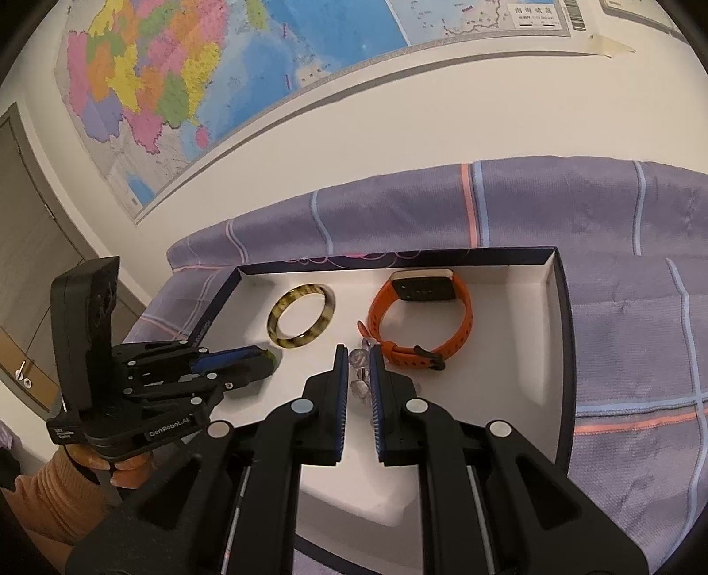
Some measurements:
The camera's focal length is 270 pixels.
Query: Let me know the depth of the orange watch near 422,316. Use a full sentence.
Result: The distance from the camera to the orange watch near 422,316 is 17.6 cm.
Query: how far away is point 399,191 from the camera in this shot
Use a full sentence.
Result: Relative to the camera, point 399,191 sits at a depth of 24.0 cm.
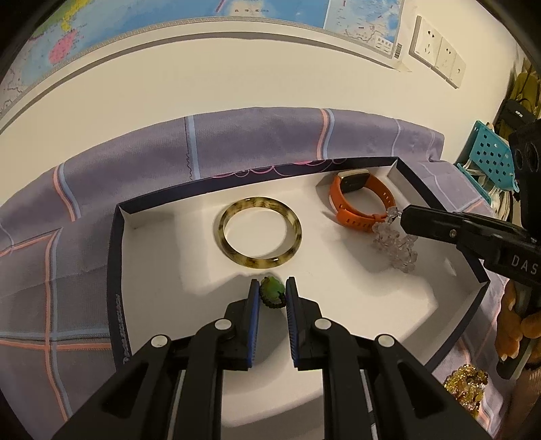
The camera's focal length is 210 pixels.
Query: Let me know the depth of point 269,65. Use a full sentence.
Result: The distance from the camera to point 269,65 is 17.3 cm.
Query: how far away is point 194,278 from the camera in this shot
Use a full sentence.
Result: Relative to the camera, point 194,278 sits at a depth of 13.1 cm.
